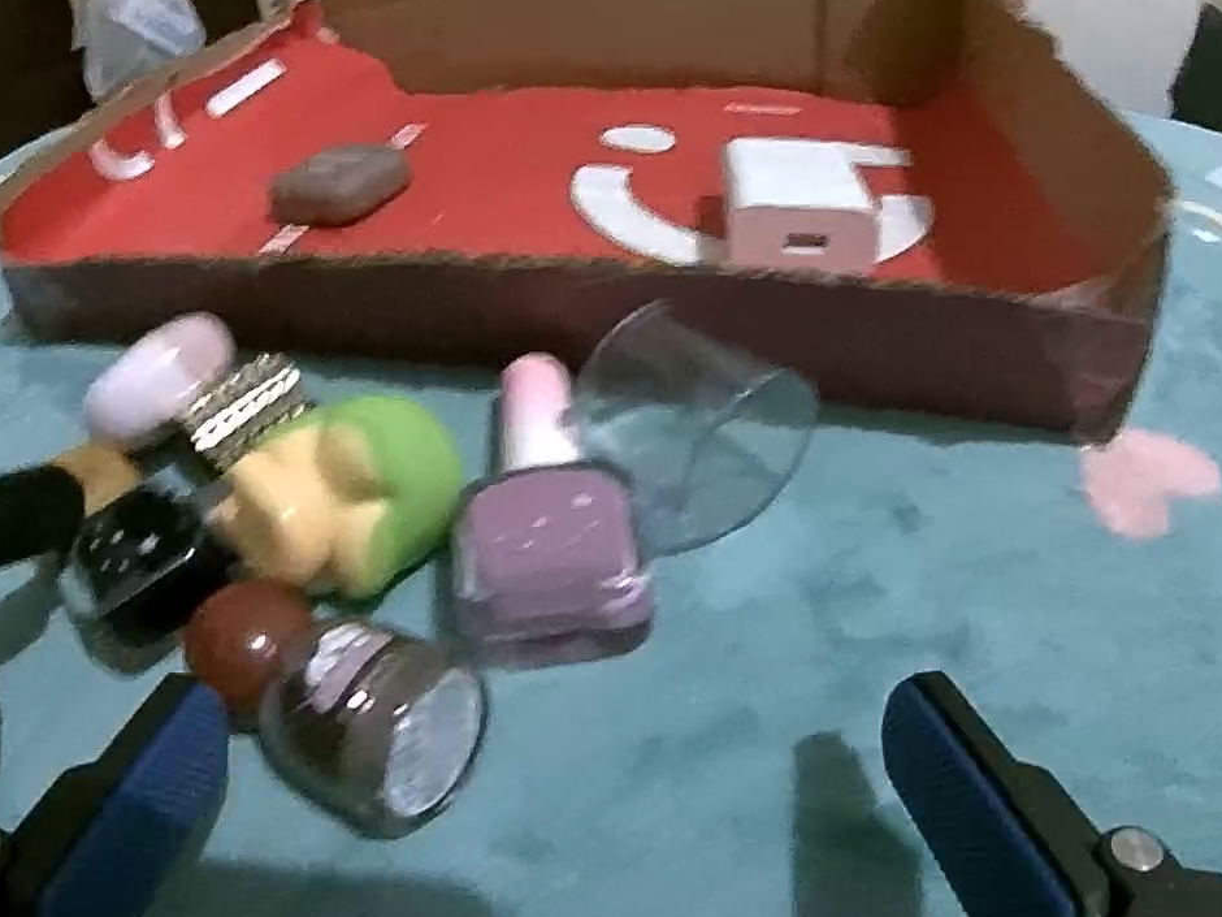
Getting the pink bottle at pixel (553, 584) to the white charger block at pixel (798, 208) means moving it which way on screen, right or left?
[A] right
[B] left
A
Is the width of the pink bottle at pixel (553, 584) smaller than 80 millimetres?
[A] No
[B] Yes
B
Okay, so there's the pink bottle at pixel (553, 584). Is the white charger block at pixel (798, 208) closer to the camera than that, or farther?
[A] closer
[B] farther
B
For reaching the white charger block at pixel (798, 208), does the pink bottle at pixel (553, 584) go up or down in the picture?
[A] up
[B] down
A
